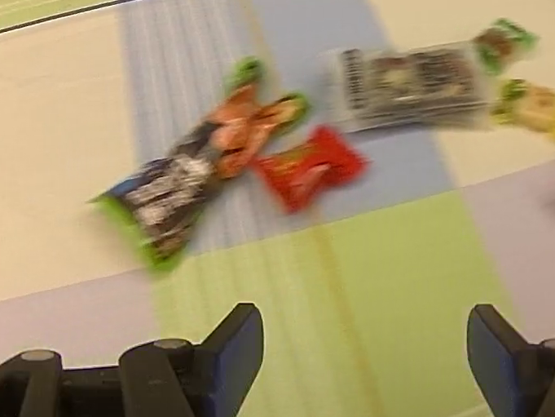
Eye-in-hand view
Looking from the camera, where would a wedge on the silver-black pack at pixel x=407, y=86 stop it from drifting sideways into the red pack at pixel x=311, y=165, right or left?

left

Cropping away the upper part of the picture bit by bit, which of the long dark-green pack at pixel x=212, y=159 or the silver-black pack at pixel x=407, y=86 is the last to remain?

the long dark-green pack

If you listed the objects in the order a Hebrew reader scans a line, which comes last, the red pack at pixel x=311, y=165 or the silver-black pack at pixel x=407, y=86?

the red pack

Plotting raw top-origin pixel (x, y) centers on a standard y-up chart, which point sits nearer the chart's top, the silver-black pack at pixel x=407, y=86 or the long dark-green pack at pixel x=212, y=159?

the long dark-green pack

